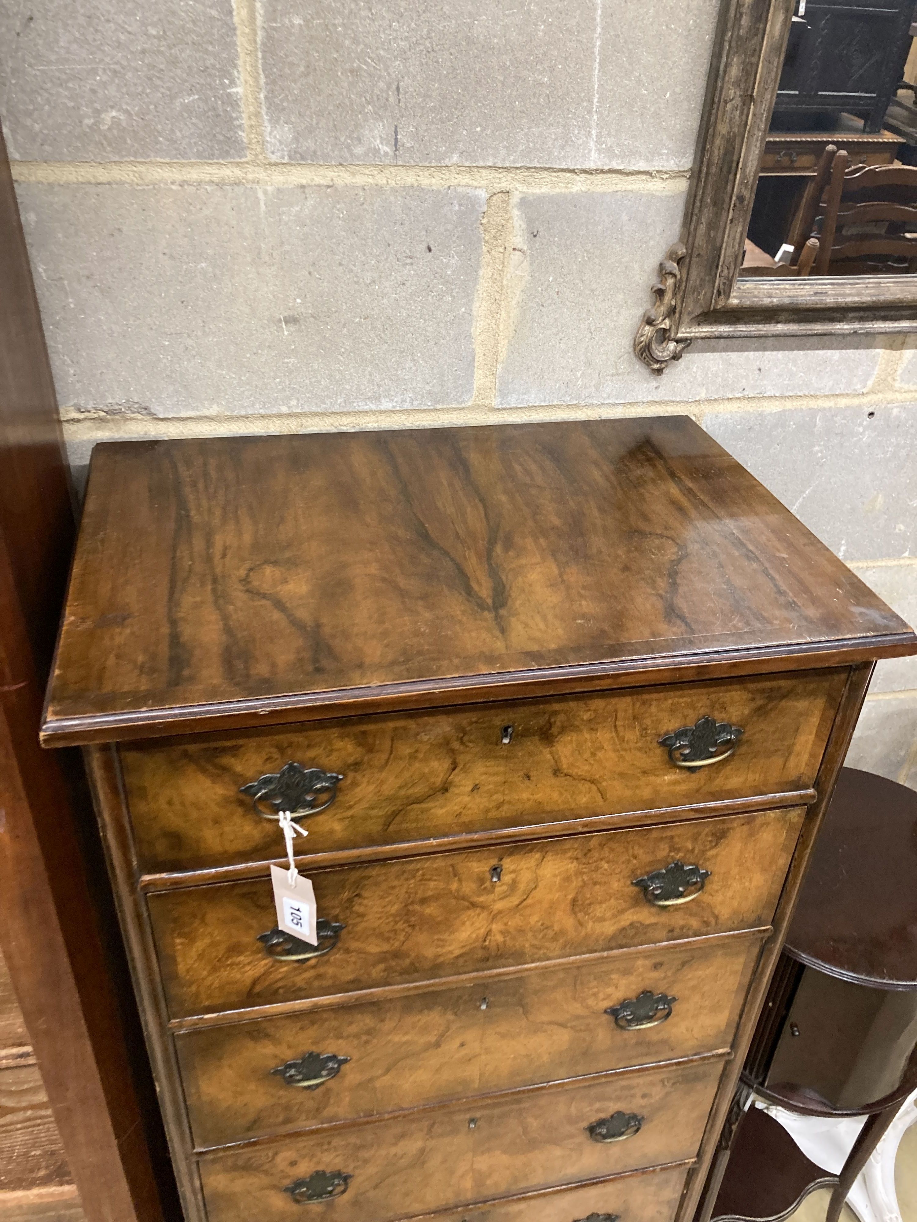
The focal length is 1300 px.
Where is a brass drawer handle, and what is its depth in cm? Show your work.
Pixel: (292, 791)
Endpoints: (240, 792), (343, 779)
Apparent size = √((343 − 240)² + (792 − 779)²) = 104 px
Actual size ≈ 6.8 cm
Distance = focal length × actual size / apparent size = 1300 × 6.8 / 104 = 85.0 cm
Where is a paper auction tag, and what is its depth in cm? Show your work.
Pixel: (295, 905)
Endpoints: (278, 865), (313, 945)
Apparent size = √((313 − 278)² + (945 − 865)²) = 87 px
Actual size ≈ 6.0 cm
Distance = focal length × actual size / apparent size = 1300 × 6.0 / 87 = 89.7 cm
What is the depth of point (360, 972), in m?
0.952
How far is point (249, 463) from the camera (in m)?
1.049
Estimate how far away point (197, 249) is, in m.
1.026
